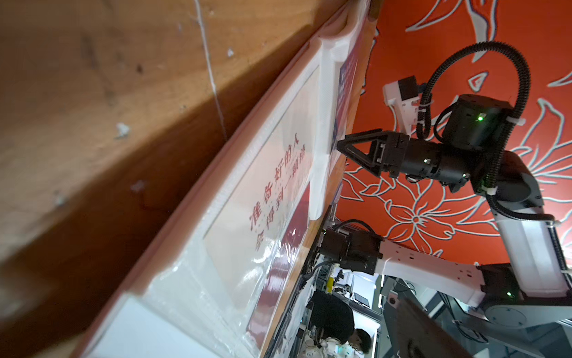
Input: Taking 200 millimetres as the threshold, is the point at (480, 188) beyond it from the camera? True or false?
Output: true
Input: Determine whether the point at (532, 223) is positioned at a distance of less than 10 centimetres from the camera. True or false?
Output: false
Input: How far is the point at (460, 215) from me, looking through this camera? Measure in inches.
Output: approx. 29.1 inches
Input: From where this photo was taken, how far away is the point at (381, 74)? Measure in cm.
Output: approx. 63.2 centimetres
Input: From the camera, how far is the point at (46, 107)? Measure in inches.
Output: approx. 1.9 inches
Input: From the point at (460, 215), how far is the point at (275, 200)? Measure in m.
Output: approx. 0.808 metres
